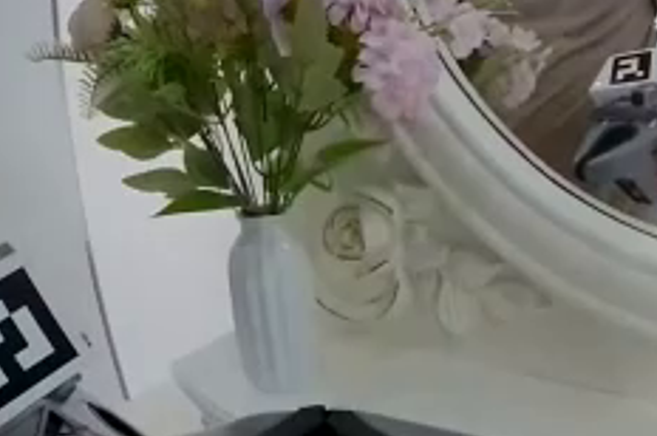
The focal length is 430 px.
(1) How wide should I open the fingers to get around the flower vase @ (273, 276)?
Solution: around 2.0 in
(2) Give me the range from the camera to the flower vase @ (273, 276).
Solution: around 10.6 in
